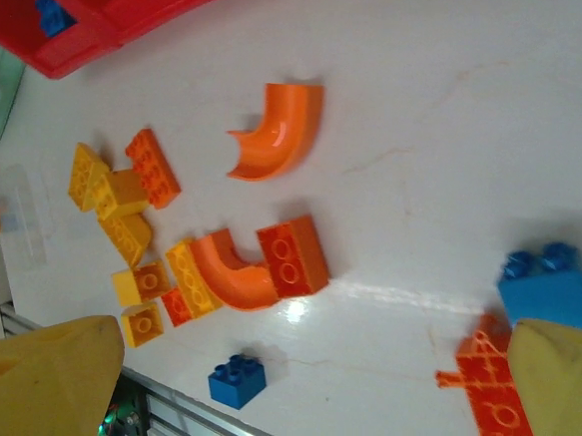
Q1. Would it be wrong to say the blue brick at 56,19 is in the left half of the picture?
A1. No

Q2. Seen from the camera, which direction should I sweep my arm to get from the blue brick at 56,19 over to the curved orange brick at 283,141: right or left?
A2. Right

